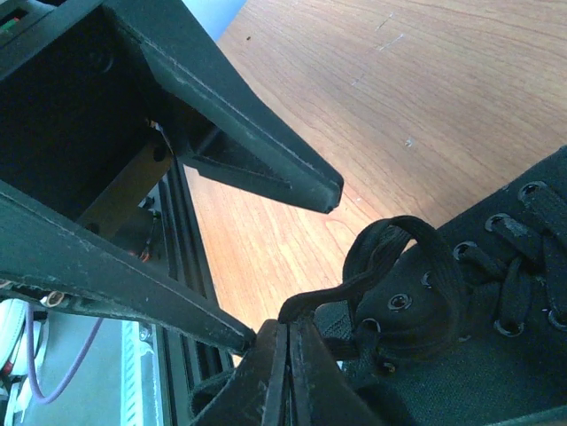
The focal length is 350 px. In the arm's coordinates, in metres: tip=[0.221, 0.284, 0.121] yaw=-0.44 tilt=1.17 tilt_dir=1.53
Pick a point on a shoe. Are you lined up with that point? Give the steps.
Shoe: pixel (457, 330)
Going straight down, the gripper lands at: (287, 335)
Gap right in the image ≈ 0.028 m
Gap up in the image ≈ 0.008 m
Image right, in the arm's axes = (cos(yaw), sin(yaw)) = (cos(-0.44), sin(-0.44)) = (0.905, -0.426)
Image up, in the arm's axes = (-sin(yaw), cos(yaw)) = (0.426, 0.905)
Move = gap right × image right + gap up × image up = 0.028 × (0.905, -0.426) + 0.008 × (0.426, 0.905) = (0.029, -0.005) m
New position = tip + move = (0.221, 0.284) + (0.029, -0.005) = (0.250, 0.279) m
Distance to move = √(0.029² + (-0.005)²) = 0.029 m
Lined up (within 0.02 m)? 0.029 ≥ 0.02, so no
